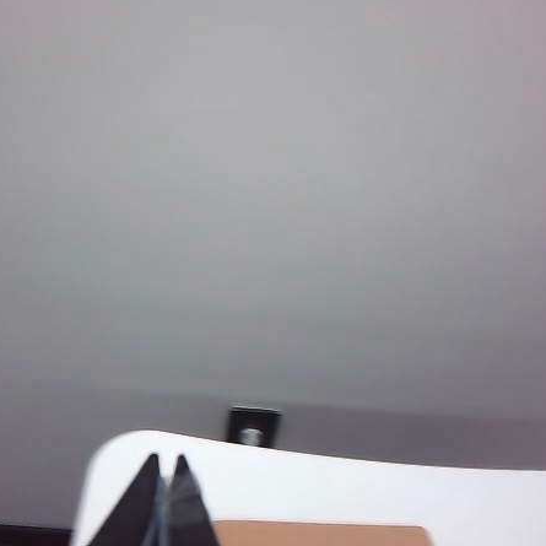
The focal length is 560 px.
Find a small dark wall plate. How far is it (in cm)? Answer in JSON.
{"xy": [253, 426], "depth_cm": 96.7}
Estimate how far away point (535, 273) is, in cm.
83.5
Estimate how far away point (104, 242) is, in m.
0.807
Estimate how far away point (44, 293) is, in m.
0.846
